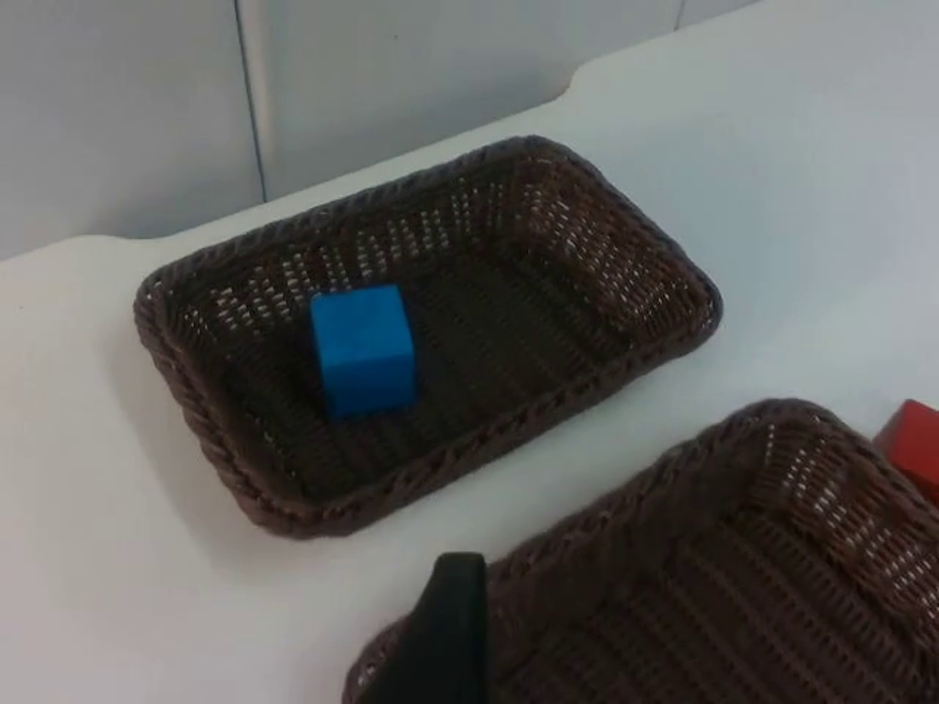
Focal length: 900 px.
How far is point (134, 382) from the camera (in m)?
0.533
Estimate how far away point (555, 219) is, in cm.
59.2
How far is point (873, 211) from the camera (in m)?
0.684
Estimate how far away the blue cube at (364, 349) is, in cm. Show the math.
Physical size: about 6.9 cm
Edges: (356, 290), (374, 413)
Apparent size = sqrt((374 - 356)^2 + (413 - 290)^2) = 124 px
Distance = focal length * physical size / apparent size = 900 * 6.9 / 124 = 50.1 cm
